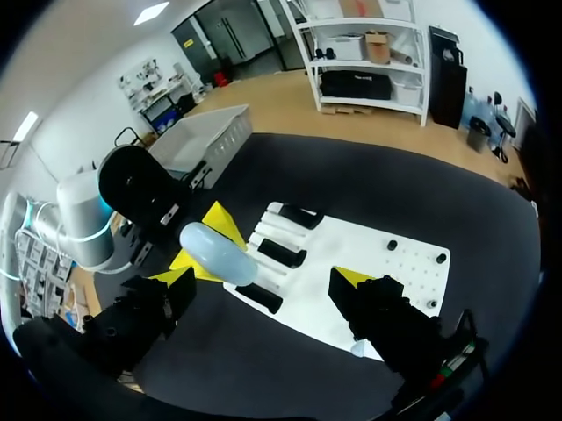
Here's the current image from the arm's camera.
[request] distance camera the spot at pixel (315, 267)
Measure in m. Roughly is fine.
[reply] ~0.22 m
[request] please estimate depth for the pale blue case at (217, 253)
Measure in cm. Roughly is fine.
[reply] ~10 cm
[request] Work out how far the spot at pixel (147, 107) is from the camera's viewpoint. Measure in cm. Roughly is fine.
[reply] ~307 cm
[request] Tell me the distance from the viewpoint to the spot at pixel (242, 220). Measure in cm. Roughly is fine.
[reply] ~31 cm
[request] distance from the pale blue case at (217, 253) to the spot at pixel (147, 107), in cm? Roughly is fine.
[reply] ~459 cm
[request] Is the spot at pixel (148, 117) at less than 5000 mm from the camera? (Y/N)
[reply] Y
